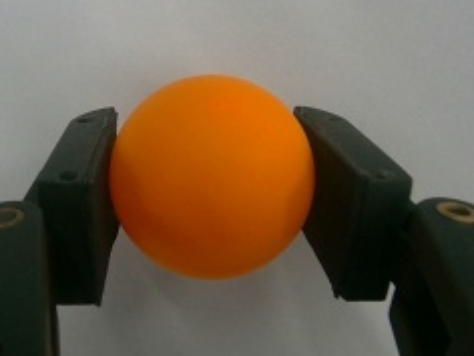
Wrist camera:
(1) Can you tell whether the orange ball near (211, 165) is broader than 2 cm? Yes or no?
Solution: Yes
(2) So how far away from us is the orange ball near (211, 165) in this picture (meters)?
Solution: 0.080
